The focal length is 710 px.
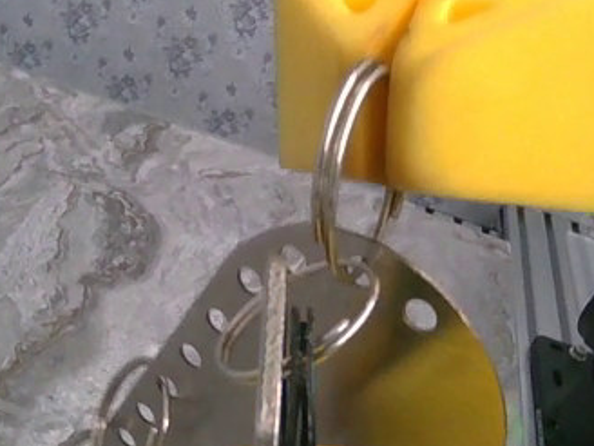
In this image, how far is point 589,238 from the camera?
2.371 feet

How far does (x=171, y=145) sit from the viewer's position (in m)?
0.654

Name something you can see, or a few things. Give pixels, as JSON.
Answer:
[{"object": "keyring", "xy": [335, 155]}, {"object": "keys", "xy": [297, 390]}]

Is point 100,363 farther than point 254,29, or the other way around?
point 254,29

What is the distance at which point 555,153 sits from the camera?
0.085 m

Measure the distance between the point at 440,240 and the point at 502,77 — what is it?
0.583 meters

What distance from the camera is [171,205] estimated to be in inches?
22.93

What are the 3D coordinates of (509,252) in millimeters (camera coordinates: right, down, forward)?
(197, 28, 666)

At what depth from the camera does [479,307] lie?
0.585 meters

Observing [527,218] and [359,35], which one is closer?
[359,35]

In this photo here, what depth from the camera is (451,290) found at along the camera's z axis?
0.594 meters

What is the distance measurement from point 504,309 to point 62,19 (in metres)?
0.532

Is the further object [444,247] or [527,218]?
[527,218]

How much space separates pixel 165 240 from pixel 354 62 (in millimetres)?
480

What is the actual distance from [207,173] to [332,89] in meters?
0.557

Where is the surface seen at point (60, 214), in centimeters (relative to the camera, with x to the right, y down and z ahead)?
(-18.0, -0.6, 53.6)

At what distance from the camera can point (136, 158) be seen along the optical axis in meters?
0.622

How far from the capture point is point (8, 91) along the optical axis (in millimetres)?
654
